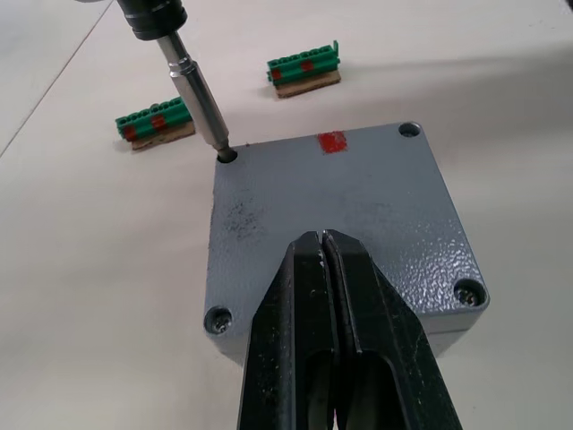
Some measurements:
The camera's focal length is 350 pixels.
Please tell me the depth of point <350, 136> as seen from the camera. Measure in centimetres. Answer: about 13.1 centimetres
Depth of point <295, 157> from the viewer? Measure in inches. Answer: about 5.0 inches
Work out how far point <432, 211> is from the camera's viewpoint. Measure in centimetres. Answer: about 10.7 centimetres
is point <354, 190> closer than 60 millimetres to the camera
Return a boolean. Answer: false
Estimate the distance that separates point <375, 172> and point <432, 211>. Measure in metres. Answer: about 0.022 metres
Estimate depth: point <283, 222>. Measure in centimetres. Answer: about 10.9 centimetres
